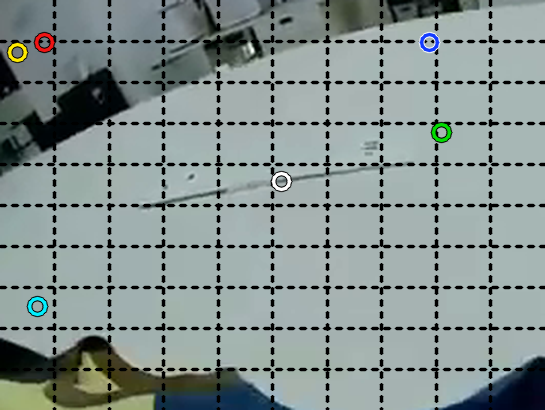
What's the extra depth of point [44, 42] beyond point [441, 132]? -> 2.27 m.
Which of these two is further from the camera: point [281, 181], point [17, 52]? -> Point [17, 52].
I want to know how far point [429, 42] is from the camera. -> 0.62 m.
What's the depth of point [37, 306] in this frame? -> 0.38 m.
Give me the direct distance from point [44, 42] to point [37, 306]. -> 2.93 m.
